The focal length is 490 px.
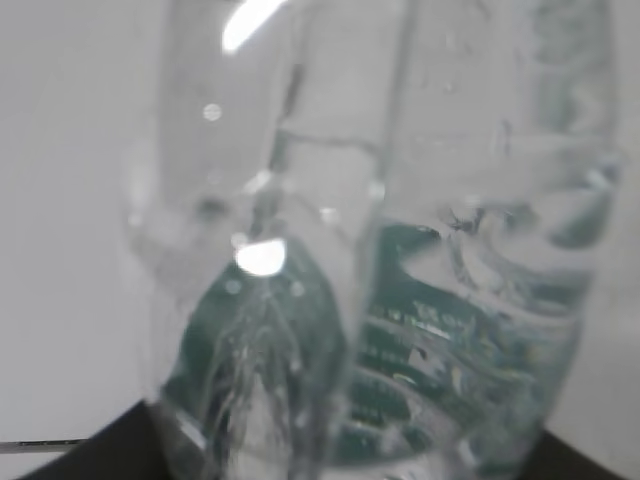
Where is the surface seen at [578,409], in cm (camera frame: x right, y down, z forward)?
(9.7, 7.0, 18.7)

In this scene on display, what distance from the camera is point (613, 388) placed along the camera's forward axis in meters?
0.17

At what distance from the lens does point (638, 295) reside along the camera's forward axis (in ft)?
0.54

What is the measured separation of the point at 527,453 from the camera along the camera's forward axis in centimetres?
7.2

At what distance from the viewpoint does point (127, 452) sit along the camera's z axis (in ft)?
0.23

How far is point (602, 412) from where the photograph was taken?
17.6cm

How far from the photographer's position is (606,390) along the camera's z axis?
6.88 inches

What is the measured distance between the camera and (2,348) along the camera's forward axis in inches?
10.70

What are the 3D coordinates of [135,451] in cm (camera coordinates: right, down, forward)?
(-2.6, 3.2, 7.0)

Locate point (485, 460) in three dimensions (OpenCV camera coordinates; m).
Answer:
(0.025, 0.036, 0.075)

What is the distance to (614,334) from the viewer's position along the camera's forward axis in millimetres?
173

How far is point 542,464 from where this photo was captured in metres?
0.07
